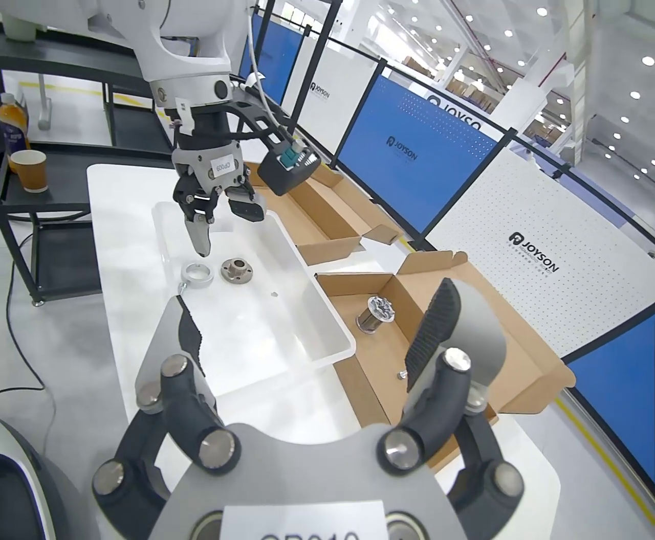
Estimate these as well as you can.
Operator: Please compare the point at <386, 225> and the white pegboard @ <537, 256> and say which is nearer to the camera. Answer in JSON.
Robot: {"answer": "point at <386, 225>"}
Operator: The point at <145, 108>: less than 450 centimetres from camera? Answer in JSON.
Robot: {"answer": true}
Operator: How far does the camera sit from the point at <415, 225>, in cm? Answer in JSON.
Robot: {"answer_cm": 225.2}
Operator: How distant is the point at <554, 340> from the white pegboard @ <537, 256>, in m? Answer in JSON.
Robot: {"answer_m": 0.577}
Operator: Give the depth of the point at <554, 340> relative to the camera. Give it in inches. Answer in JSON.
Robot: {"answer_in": 63.1}
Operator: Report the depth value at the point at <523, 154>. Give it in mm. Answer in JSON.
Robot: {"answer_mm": 1698}
